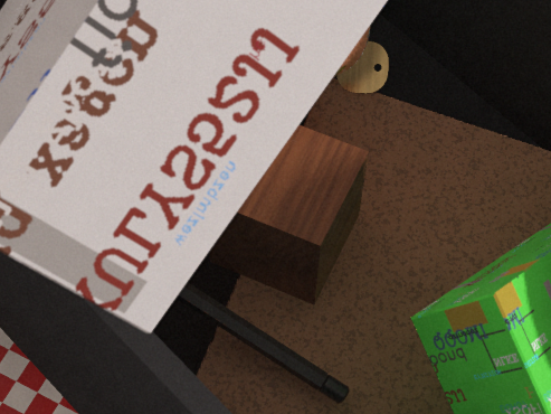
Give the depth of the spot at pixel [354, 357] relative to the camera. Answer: The depth is 50.0 cm.
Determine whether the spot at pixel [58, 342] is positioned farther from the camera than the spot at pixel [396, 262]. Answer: no
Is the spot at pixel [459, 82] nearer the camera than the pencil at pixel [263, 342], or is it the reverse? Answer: The pencil at pixel [263, 342] is closer.
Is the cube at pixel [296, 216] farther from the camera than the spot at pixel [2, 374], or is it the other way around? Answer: The spot at pixel [2, 374] is deeper.
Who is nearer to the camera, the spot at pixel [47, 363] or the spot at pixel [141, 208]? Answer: The spot at pixel [141, 208] is the nearer one.
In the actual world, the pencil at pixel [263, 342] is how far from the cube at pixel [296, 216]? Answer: It's about 6.0 cm.
